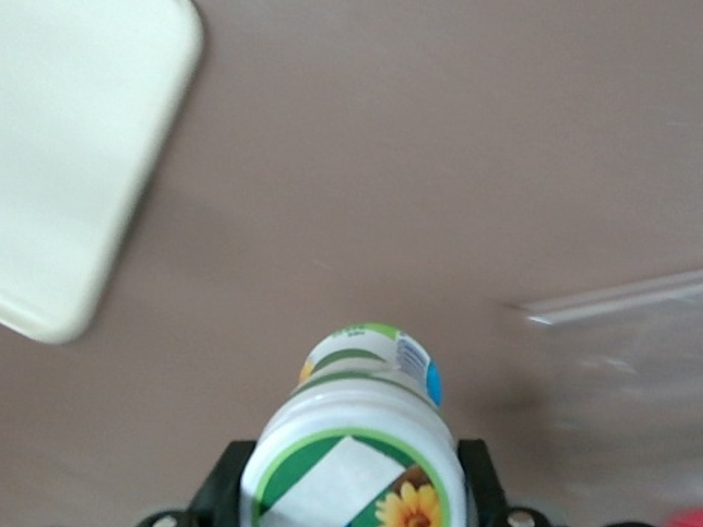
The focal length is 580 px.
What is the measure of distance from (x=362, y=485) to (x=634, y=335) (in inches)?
12.73

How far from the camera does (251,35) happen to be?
38.2 cm

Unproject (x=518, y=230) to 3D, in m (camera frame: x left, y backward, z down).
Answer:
(-0.114, -0.386, -0.022)

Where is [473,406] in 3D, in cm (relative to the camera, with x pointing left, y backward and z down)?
(-9.0, -41.7, 10.4)

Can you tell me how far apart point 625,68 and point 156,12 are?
1.001 ft

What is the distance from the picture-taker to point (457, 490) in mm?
130

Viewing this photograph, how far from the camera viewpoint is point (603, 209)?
0.38m

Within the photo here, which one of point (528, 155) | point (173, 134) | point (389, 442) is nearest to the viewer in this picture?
point (389, 442)

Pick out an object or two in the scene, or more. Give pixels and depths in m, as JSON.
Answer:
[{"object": "green gum", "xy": [355, 503], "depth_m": 0.134}]

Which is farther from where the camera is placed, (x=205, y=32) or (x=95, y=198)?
(x=95, y=198)

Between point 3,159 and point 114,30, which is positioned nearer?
point 114,30

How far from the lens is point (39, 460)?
18.57 inches

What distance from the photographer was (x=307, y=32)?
377 mm

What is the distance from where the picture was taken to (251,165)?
1.315ft

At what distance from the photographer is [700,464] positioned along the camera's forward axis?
403mm

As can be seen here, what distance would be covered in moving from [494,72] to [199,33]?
194mm

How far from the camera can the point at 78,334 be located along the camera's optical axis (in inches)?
17.47

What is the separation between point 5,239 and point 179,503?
0.24m
